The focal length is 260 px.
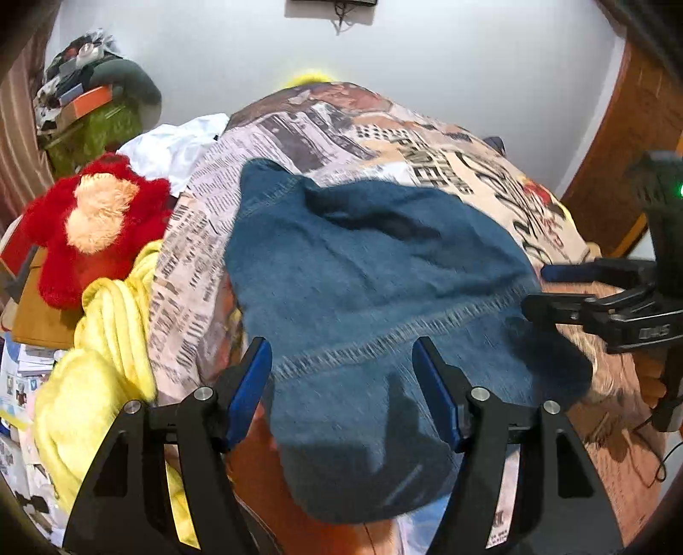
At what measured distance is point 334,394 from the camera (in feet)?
0.482

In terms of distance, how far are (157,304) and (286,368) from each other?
0.511 feet

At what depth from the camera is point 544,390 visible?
0.128 metres

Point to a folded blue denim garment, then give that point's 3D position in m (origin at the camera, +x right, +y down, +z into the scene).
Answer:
[366, 273], at (0.018, -0.001, 0.196)

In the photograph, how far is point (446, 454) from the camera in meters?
0.118

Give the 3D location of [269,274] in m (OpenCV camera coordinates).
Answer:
(-0.055, 0.000, 0.194)

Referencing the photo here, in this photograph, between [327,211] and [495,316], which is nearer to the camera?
[495,316]

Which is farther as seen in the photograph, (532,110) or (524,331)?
(532,110)

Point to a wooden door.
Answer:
(631, 127)

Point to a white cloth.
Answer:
(179,144)

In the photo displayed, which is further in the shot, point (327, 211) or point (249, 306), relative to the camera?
point (327, 211)

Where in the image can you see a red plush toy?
(94, 226)

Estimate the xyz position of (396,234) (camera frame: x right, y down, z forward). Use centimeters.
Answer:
(4.3, -3.2, 20.5)

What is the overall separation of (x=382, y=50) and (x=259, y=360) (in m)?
1.464

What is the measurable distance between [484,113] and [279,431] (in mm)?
1795

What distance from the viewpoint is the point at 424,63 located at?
1007 mm

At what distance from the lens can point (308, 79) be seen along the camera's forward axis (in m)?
1.067

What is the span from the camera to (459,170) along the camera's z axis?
0.377m

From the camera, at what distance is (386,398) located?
14.3 cm

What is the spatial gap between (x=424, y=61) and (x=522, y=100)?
741mm

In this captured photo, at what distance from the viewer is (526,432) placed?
0.183 ft
